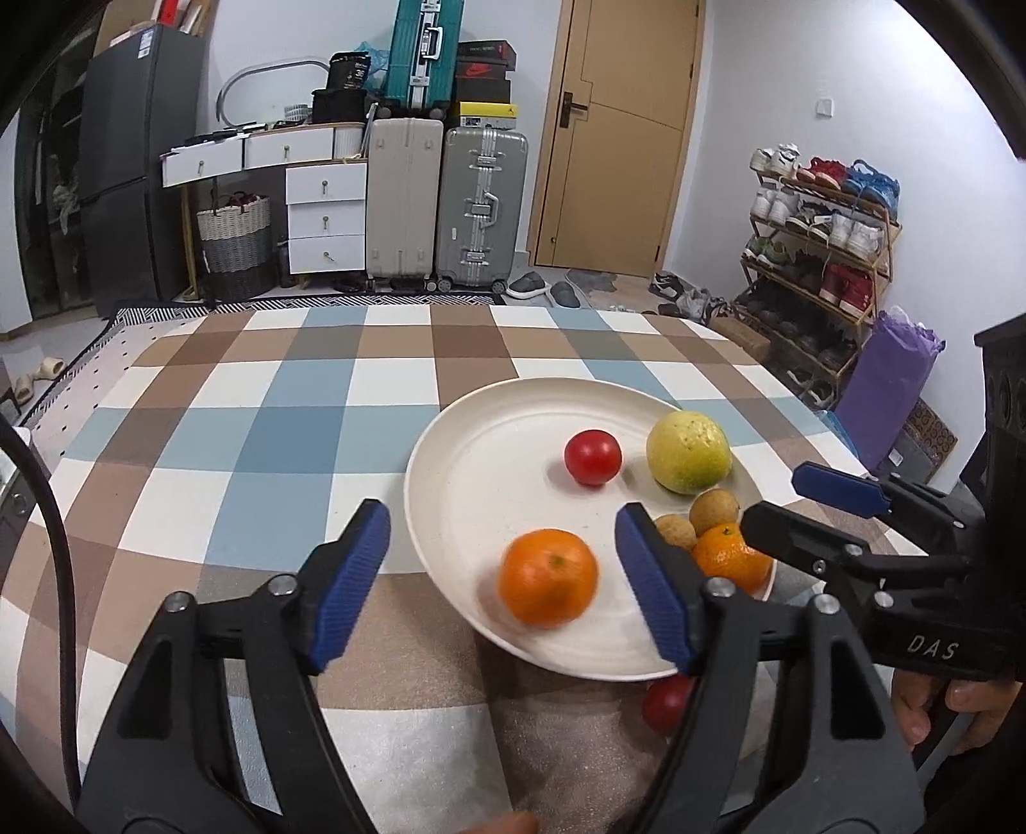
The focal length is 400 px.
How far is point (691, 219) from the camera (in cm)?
240.3
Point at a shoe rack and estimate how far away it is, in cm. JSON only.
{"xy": [821, 238], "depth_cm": 105.3}
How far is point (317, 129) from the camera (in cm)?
124.3
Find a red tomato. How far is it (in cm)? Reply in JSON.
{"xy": [592, 456], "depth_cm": 20.8}
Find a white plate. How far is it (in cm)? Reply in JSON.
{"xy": [475, 488], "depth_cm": 21.0}
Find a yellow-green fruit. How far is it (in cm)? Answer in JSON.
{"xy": [688, 451], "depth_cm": 19.8}
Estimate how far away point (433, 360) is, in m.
0.327
